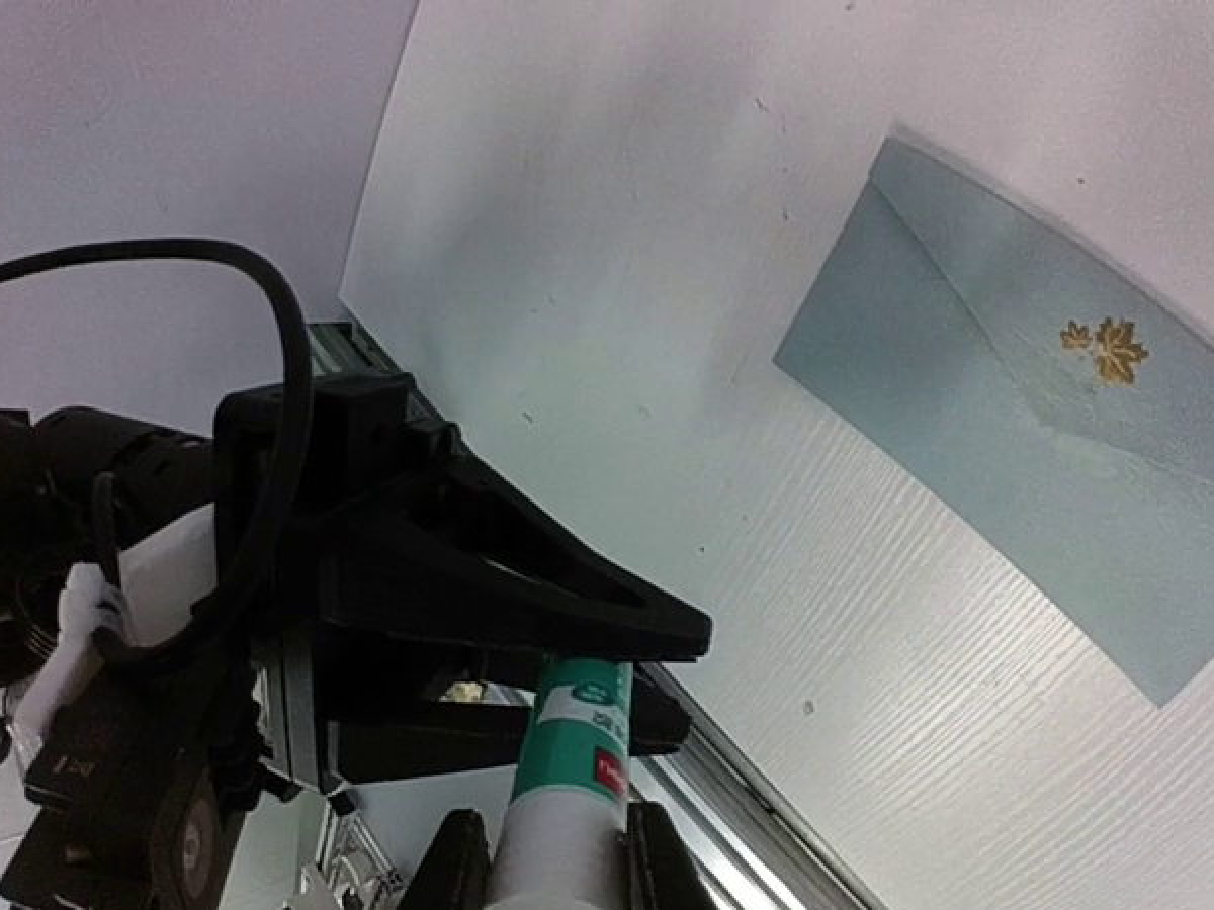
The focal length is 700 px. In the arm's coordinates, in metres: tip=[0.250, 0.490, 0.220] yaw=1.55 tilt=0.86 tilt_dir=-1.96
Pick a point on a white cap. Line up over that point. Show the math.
White cap: pixel (559, 900)
Where the gripper would land: (556, 841)
Error right in the picture ≈ 0.012 m
Error up in the picture ≈ 0.003 m
Picture right, in the arm's axes = (cos(yaw), sin(yaw)) = (cos(1.55), sin(1.55)) = (0.021, 1.000)
Picture up, in the arm's axes = (-sin(yaw), cos(yaw)) = (-1.000, 0.021)
Move = error right × picture right + error up × picture up = 0.012 × (0.021, 1.000) + 0.003 × (-1.000, 0.021) = (-0.003, 0.012) m
Target = tip + move = (0.250, 0.490) + (-0.003, 0.012) = (0.247, 0.502) m
Distance to move = √((-0.003)² + 0.012²) = 0.012 m
Already lined up (within 0.02 m)? 0.012 < 0.02, so yes
